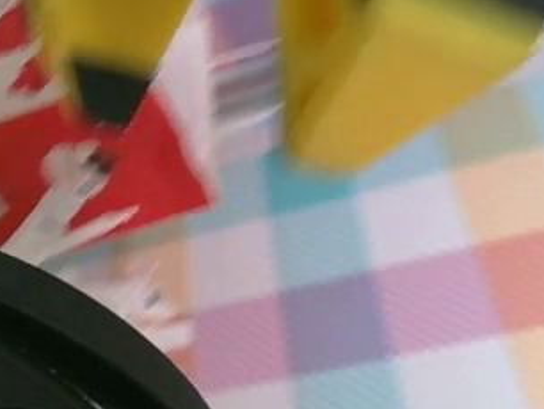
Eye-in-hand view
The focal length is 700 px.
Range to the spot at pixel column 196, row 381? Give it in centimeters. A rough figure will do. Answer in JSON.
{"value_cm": 61}
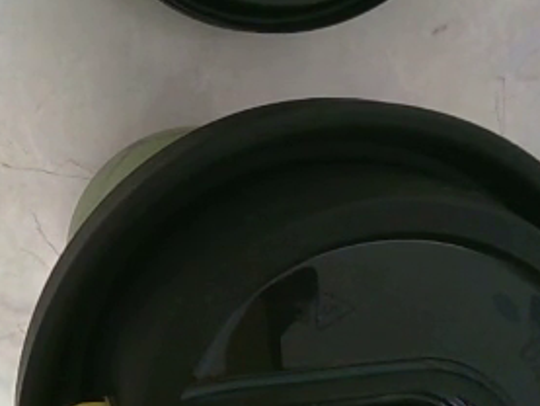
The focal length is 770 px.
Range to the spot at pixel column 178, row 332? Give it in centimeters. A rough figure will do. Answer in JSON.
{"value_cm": 8}
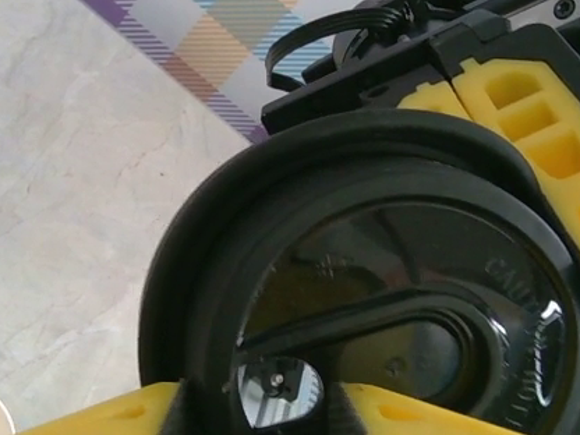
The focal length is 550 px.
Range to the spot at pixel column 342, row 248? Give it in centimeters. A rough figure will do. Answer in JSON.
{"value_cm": 10}
